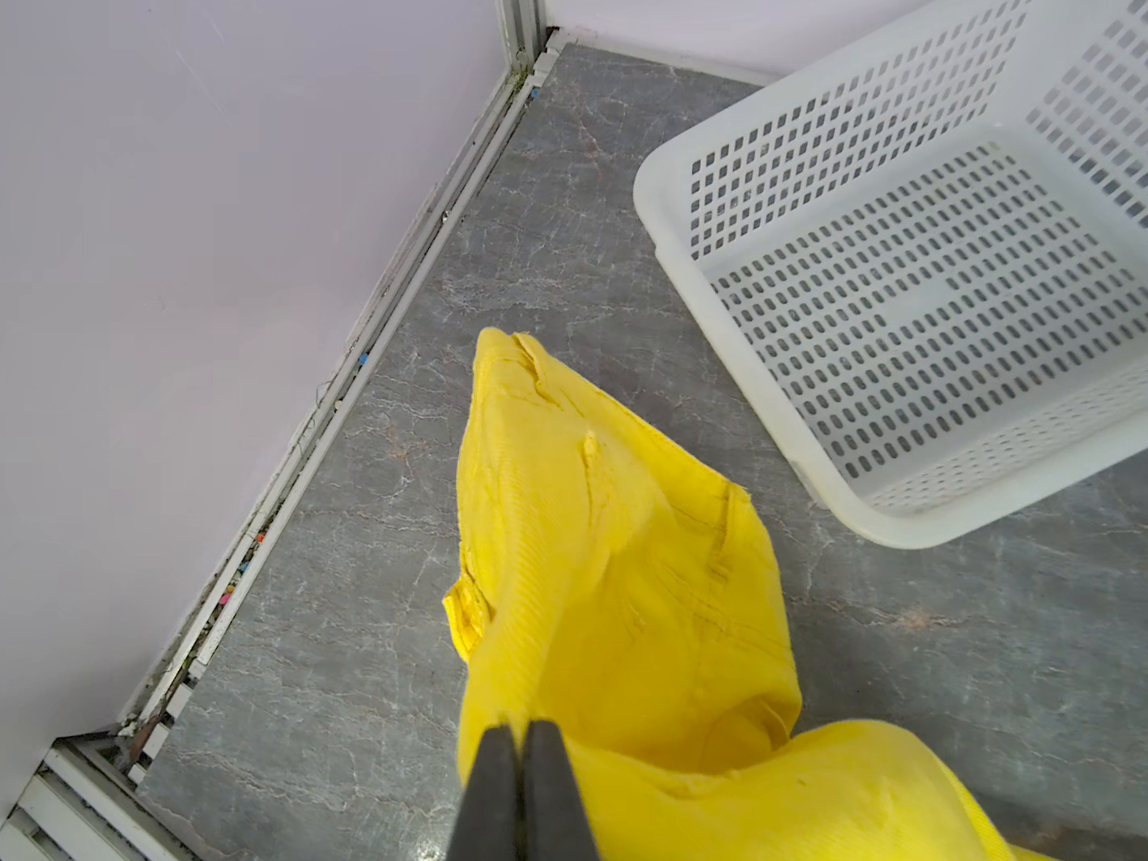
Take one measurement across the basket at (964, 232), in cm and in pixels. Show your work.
Physical size ≈ 28.0 cm
Edges: (906, 17), (1119, 459)
Apparent size = √((1119 - 906)² + (459 - 17)²) = 491 px
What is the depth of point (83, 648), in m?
0.398
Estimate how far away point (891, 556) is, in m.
0.349
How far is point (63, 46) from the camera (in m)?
0.265
